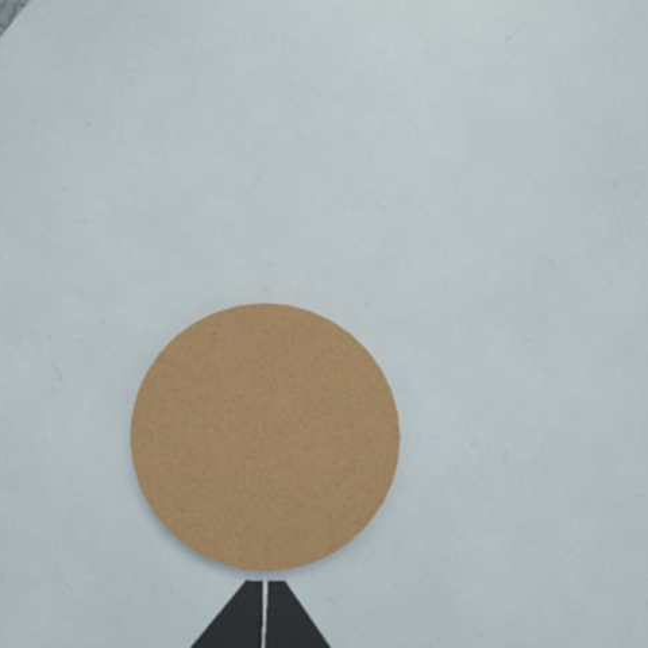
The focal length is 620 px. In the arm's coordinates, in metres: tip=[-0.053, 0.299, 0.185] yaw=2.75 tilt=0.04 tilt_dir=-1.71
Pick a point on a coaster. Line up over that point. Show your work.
Coaster: at (265, 436)
Where the gripper would land: (275, 460)
Error right in the picture ≈ -0.004 m
Error up in the picture ≈ 0.009 m
Picture right, in the arm's axes = (cos(yaw), sin(yaw)) = (cos(2.75), sin(2.75)) = (-0.924, 0.382)
Picture up, in the arm's axes = (-sin(yaw), cos(yaw)) = (-0.382, -0.924)
Move = error right × picture right + error up × picture up = -0.004 × (-0.924, 0.382) + 0.009 × (-0.382, -0.924) = (0.000, -0.010) m
Goal = tip + move = (-0.053, 0.299) + (0.000, -0.010) = (-0.053, 0.289) m
Distance to move = √(0.000² + (-0.010)²) = 0.010 m
Lined up before the move (within 0.02 m)? 0.010 < 0.02, so yes
